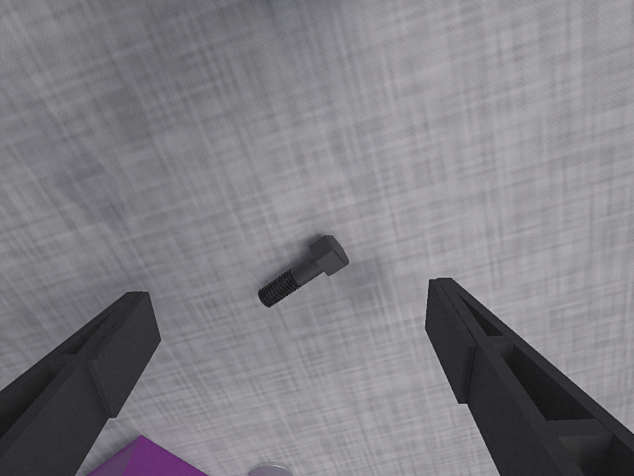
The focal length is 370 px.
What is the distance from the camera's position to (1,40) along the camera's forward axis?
0.106 m

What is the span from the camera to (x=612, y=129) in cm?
12.0

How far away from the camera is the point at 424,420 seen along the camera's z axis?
0.177m

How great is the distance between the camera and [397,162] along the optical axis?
123 millimetres

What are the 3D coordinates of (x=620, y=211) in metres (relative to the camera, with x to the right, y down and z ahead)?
(0.110, -0.010, 0.133)

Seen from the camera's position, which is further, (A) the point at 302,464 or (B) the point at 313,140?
(A) the point at 302,464

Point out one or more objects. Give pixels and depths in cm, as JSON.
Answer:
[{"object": "bolt", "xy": [306, 270], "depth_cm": 12.9}]

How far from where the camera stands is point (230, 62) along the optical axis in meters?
0.109

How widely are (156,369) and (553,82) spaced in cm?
18.3

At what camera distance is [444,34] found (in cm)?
10.8

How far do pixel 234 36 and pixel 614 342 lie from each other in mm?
191

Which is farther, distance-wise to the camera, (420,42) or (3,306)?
(3,306)

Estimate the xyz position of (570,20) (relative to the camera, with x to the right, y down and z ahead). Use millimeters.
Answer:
(74, -63, 107)

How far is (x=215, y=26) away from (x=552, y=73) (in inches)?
4.02

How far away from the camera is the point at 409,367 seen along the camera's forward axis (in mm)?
162

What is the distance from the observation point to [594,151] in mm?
123

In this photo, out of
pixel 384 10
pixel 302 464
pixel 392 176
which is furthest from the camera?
pixel 302 464

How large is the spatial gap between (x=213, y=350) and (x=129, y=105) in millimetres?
99
